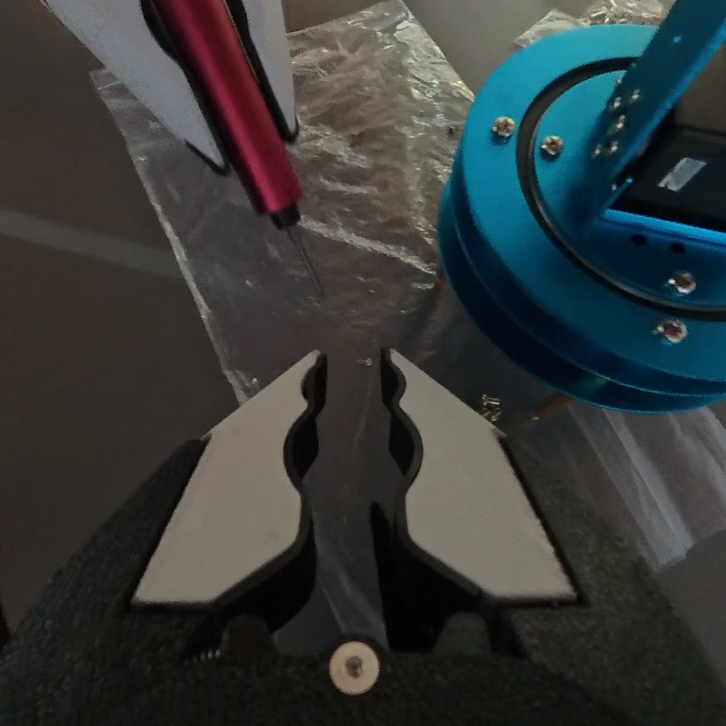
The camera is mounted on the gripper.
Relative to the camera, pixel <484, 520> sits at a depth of 73 mm.
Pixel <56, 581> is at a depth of 62 mm.
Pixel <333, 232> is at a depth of 202 mm.
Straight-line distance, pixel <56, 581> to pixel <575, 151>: 154 mm.
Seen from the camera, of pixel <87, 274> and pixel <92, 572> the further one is pixel <87, 274>.
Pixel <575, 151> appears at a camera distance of 125 mm.
